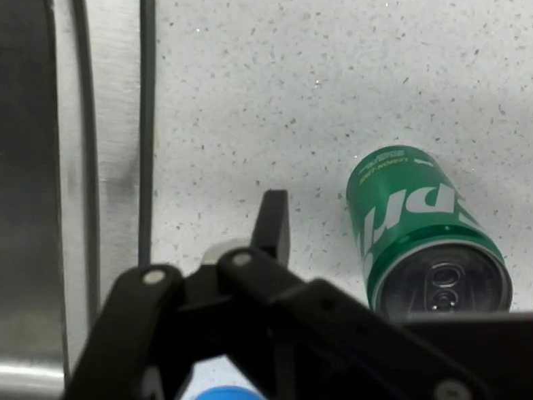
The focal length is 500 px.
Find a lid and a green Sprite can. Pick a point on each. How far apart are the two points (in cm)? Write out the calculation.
Lid: pixel (449, 278), depth ≈ 18.9 cm
Green Sprite can: pixel (431, 258), depth ≈ 18.5 cm
Offset across the image ≈ 1.2 cm
Depth offset = 18.9 - 18.5 = 0.4 cm
Distance = √(offset across the image² + depth offset²) = √(1.2² + 0.4²) = 1.3 cm
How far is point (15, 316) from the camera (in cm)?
43.2
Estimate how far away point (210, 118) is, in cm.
26.0
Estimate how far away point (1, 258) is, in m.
0.425
